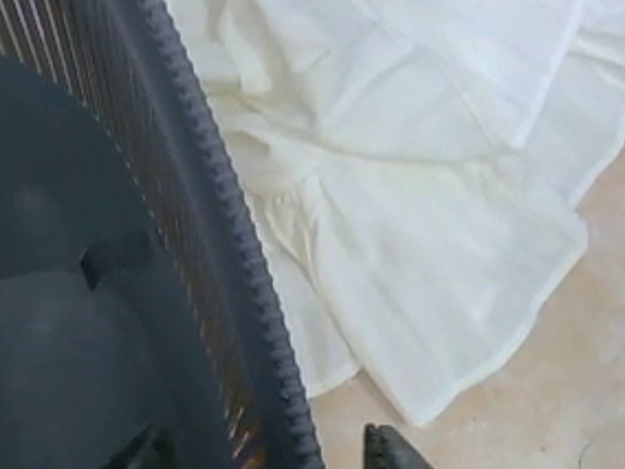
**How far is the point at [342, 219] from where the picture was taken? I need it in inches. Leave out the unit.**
17.9

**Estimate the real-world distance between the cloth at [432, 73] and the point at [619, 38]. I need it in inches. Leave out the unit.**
4.9

